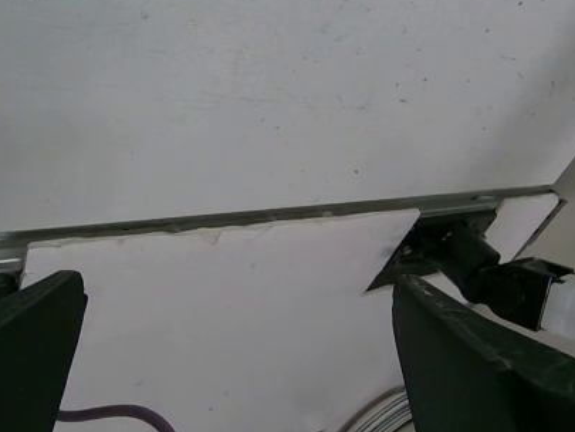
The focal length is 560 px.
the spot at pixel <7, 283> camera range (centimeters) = 31.9
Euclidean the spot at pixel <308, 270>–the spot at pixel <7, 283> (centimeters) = 28.5
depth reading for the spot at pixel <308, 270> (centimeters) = 53.5
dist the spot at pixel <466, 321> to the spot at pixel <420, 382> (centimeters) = 2.6
